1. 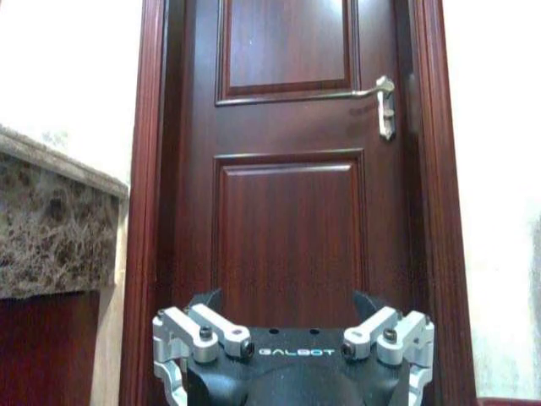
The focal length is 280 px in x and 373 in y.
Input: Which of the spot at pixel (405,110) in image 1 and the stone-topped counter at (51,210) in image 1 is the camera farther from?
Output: The spot at pixel (405,110) in image 1.
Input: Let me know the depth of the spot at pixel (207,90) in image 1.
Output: 35.7 inches.
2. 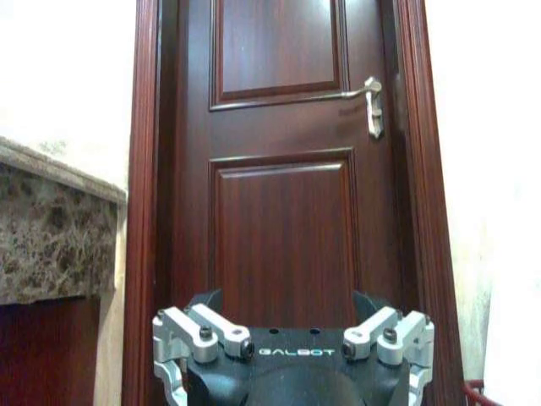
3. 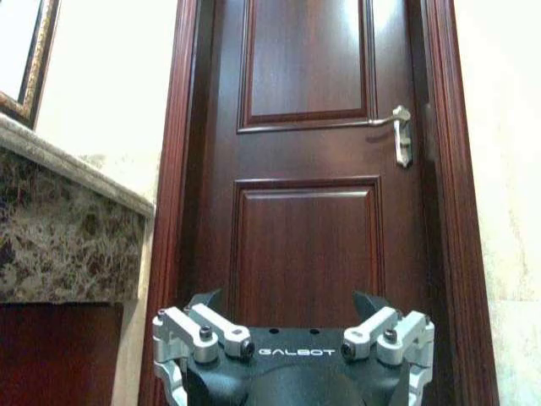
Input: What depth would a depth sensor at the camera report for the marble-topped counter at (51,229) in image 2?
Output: 22.4 inches.
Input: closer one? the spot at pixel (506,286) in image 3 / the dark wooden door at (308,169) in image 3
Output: The spot at pixel (506,286) in image 3.
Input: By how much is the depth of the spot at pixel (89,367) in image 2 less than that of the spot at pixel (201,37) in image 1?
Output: 9.7 inches.
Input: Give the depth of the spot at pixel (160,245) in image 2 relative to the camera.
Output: 31.6 inches.
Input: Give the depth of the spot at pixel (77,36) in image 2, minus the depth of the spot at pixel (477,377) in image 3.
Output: 12.0 inches.
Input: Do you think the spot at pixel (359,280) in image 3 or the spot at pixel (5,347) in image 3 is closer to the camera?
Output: The spot at pixel (5,347) in image 3.
